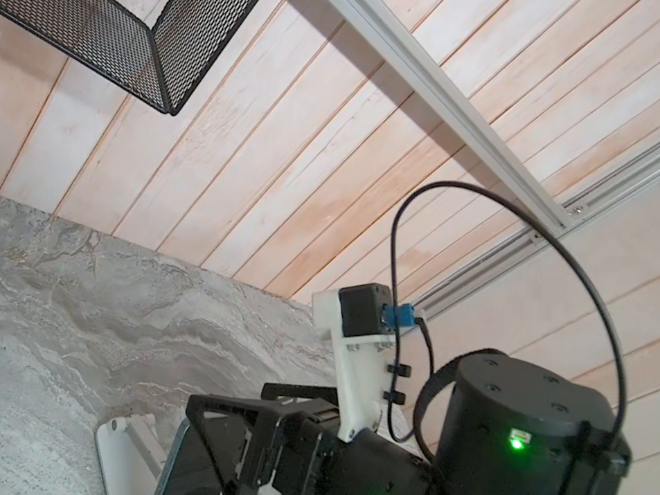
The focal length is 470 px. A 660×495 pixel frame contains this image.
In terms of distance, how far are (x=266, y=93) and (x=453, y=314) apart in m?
0.611

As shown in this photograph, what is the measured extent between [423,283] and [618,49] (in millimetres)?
435

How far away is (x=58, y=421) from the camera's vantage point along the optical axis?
369 millimetres

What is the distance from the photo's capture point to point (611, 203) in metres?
0.864

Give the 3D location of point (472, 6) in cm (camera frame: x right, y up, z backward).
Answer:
(14.0, 23.6, -54.9)

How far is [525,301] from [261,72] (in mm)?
630

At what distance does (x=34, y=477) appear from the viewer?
32.8 centimetres

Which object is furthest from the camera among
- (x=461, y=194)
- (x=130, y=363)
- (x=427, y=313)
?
(x=427, y=313)

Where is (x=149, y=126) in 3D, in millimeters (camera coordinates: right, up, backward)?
(-197, 123, -479)

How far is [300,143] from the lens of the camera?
1.920ft

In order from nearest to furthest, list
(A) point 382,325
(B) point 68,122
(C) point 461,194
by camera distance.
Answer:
1. (A) point 382,325
2. (B) point 68,122
3. (C) point 461,194

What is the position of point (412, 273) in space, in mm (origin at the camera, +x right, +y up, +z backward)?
(138, -47, -916)

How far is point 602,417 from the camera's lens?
247 mm

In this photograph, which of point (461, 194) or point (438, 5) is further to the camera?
point (461, 194)

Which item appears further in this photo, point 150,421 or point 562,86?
point 562,86

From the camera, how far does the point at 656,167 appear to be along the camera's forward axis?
2.765 ft

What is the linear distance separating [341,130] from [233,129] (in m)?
0.141

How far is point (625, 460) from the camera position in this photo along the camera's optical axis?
23.6 centimetres

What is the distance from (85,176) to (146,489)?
31.9 cm

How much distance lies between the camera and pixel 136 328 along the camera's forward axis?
503mm

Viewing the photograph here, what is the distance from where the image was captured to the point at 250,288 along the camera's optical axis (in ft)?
2.420

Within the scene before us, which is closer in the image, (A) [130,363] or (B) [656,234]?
(A) [130,363]

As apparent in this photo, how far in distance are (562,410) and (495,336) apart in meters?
0.704
